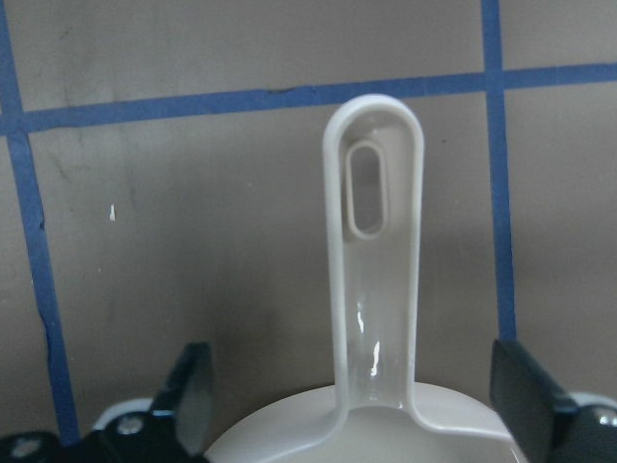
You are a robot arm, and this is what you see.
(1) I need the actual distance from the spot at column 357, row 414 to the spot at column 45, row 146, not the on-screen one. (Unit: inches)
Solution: roughly 8.2 in
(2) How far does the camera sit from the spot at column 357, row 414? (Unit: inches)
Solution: roughly 9.9 in
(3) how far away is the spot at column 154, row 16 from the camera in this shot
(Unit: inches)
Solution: roughly 8.9 in
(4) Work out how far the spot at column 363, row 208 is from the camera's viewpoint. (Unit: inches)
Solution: roughly 9.5 in
